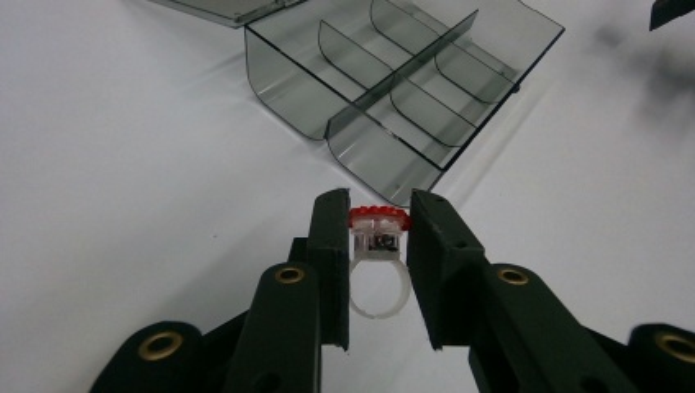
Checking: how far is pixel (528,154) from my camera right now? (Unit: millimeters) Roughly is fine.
240 millimeters.
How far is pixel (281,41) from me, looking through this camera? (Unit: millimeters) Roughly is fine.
205 millimeters.
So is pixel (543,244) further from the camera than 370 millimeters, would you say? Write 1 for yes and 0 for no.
0
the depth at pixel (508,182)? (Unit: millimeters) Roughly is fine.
223 millimeters.
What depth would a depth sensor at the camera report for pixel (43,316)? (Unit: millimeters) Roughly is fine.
135 millimeters.
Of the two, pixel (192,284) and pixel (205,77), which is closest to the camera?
Pixel (192,284).
